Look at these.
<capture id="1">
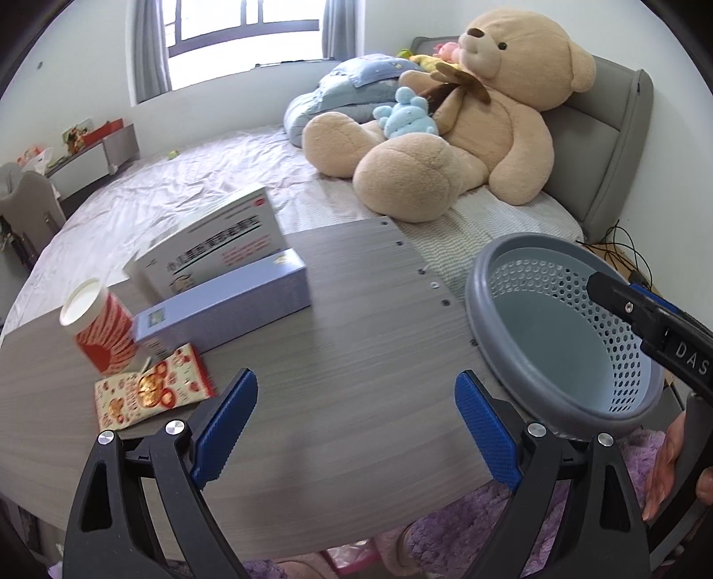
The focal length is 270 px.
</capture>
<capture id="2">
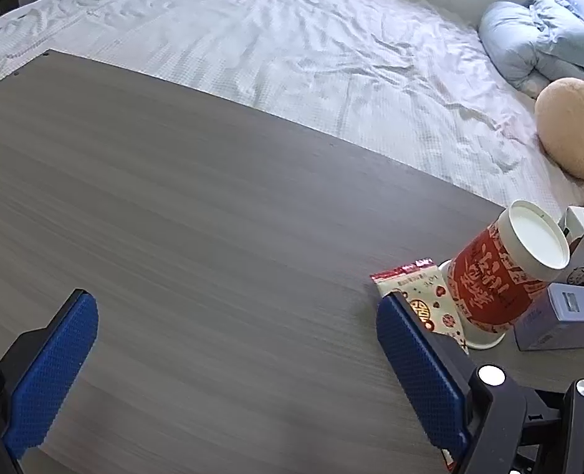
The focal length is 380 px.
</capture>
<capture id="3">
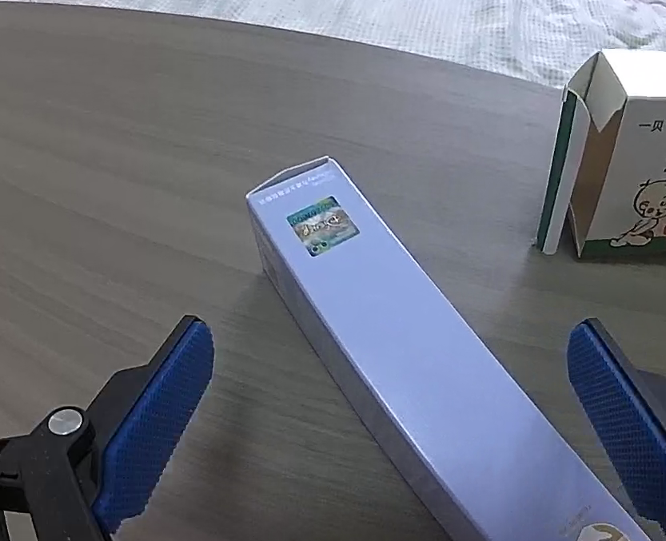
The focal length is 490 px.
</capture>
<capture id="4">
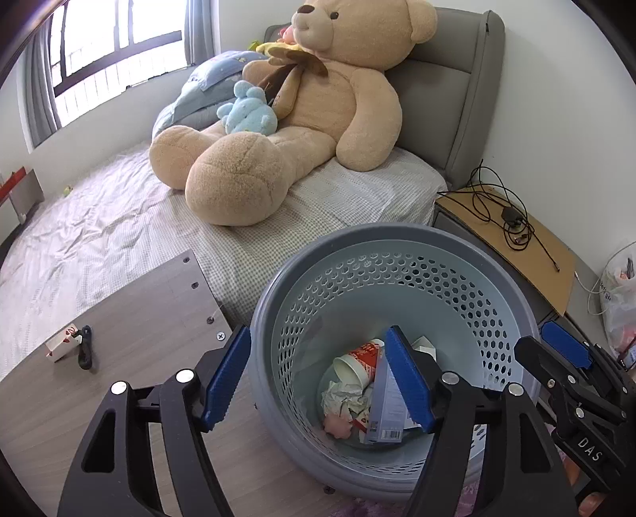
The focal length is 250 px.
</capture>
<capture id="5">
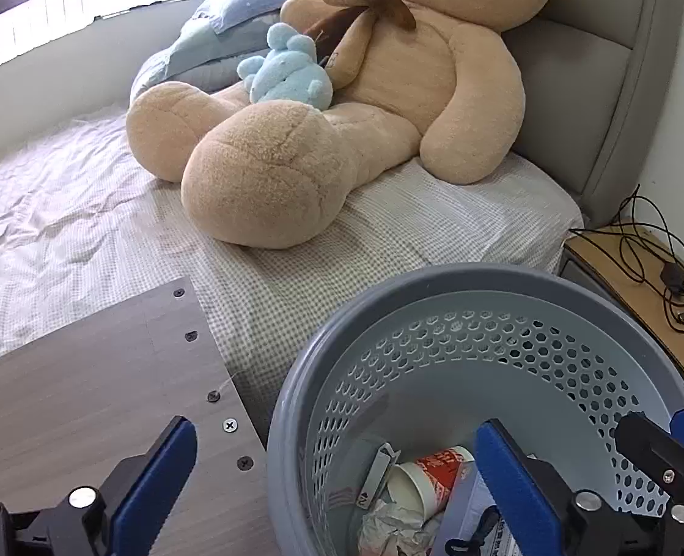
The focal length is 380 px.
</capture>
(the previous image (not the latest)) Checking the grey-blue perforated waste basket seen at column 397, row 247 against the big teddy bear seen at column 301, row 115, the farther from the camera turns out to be the big teddy bear.
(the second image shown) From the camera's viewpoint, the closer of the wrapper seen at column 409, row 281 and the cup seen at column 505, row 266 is the cup.
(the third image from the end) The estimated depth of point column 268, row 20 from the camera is 419 mm.
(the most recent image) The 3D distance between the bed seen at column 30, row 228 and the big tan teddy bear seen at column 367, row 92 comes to 713 mm.
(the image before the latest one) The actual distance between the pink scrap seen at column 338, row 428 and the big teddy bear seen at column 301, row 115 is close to 784 mm.
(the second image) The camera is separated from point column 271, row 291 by 223 mm.
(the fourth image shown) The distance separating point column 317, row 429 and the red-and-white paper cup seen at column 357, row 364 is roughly 117 mm.
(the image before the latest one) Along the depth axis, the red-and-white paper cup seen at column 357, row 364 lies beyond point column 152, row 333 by 146 mm.
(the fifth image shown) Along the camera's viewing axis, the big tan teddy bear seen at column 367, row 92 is 688 mm out.
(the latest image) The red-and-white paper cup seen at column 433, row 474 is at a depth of 318 mm.
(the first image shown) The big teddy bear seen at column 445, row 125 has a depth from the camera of 683 mm.
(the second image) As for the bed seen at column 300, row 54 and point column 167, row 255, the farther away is the bed seen at column 300, row 54.
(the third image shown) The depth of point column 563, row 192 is 151 mm.
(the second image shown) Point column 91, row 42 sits 519 mm from the camera.
